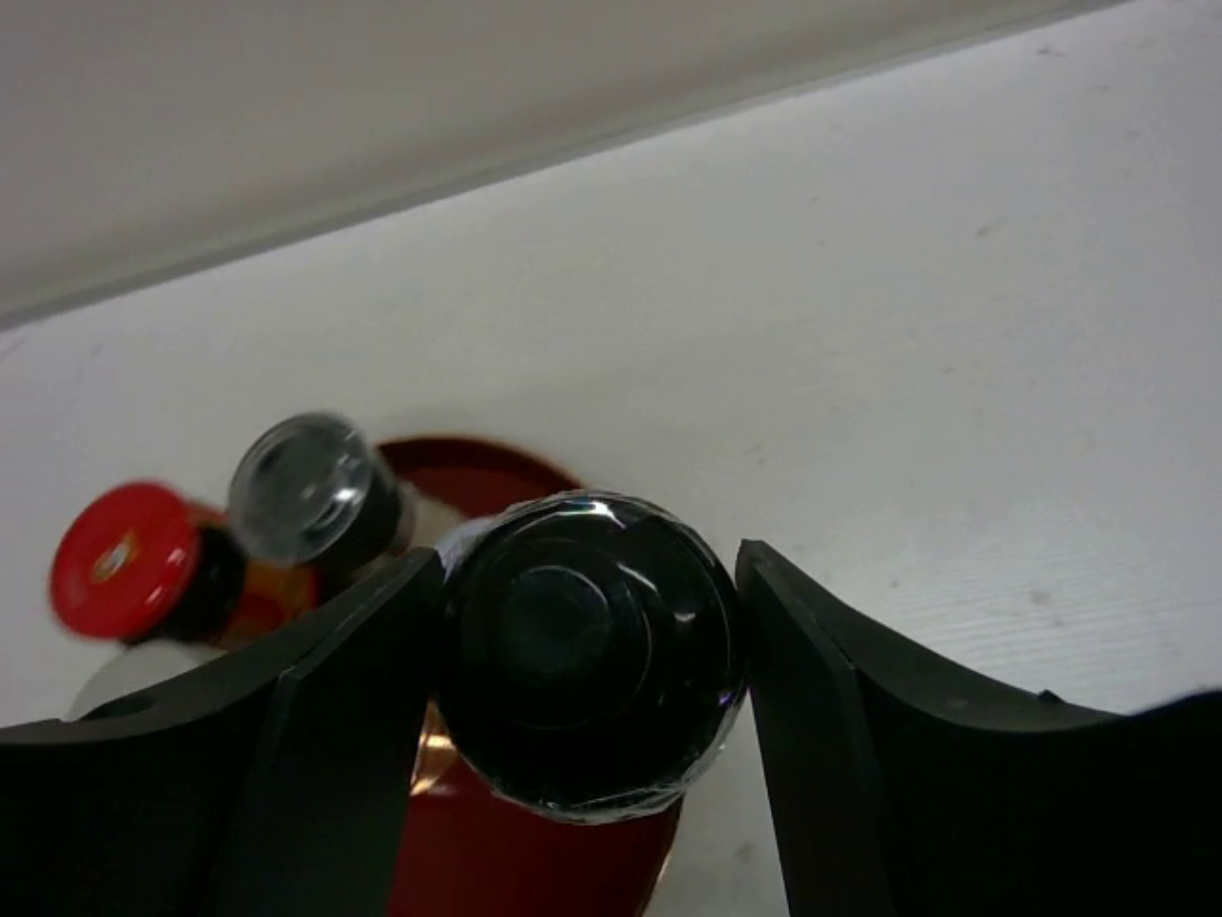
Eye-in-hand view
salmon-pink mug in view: N
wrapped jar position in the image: <589, 660>
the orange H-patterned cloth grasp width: Not in the image
